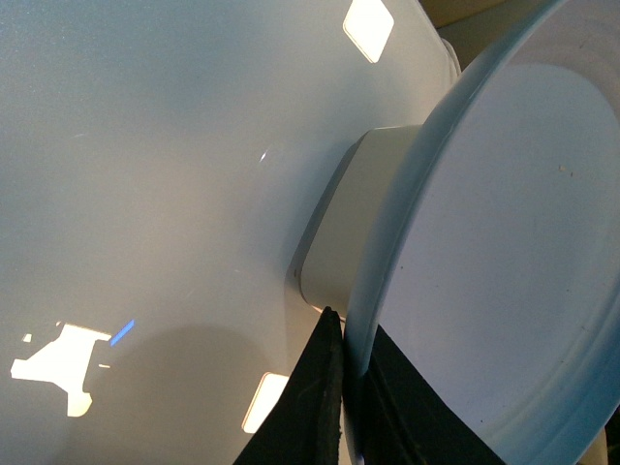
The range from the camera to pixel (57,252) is 306 millimetres.
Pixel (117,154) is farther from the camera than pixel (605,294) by 133 millimetres.
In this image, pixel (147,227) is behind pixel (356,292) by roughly 264 millimetres.
